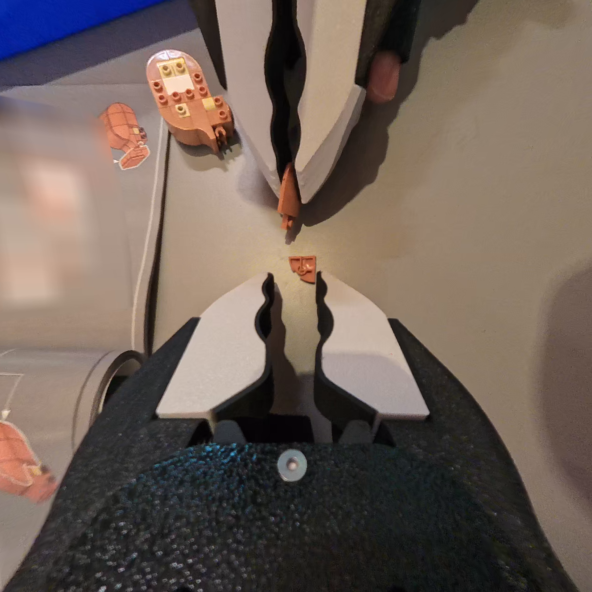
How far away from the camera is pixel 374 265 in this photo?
0.508 ft

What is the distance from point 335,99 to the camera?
103 mm

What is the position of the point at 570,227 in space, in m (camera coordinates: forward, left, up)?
(0.155, -0.171, 0.043)

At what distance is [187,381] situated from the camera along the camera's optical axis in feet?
0.228

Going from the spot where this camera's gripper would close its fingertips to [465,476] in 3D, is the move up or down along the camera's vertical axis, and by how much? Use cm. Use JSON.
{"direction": "down", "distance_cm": 4.8}

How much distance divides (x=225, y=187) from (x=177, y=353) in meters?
0.125

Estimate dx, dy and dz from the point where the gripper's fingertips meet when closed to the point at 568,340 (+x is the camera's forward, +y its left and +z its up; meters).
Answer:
(0.002, -0.159, -0.037)

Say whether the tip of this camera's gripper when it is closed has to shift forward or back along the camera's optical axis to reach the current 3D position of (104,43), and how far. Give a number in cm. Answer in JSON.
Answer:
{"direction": "forward", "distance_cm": 4.0}

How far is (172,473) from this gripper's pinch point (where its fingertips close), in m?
0.108

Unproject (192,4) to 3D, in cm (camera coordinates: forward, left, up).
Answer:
(10.5, 4.4, 12.4)

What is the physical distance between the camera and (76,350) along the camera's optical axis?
0.131 m

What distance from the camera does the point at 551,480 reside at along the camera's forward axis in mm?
134

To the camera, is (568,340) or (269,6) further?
(568,340)

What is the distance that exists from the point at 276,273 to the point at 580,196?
0.651 feet

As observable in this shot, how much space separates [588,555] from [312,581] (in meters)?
0.197

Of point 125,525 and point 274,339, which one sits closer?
point 125,525

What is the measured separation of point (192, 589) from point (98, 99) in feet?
0.843

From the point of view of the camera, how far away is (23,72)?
0.180 meters

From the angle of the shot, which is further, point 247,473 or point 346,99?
point 346,99

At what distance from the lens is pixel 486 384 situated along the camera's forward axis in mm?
142

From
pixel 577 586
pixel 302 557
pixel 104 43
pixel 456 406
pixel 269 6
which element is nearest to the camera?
pixel 302 557

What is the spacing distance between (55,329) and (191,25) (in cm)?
23.2

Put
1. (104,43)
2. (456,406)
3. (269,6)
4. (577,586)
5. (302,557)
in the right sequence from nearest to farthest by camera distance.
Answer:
(302,557) → (456,406) → (269,6) → (577,586) → (104,43)

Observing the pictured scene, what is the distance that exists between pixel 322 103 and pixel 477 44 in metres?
0.168

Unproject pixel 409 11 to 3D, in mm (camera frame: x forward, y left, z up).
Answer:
(102, -47, 117)

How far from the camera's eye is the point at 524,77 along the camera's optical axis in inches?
6.73

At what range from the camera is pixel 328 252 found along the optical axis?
0.513 ft
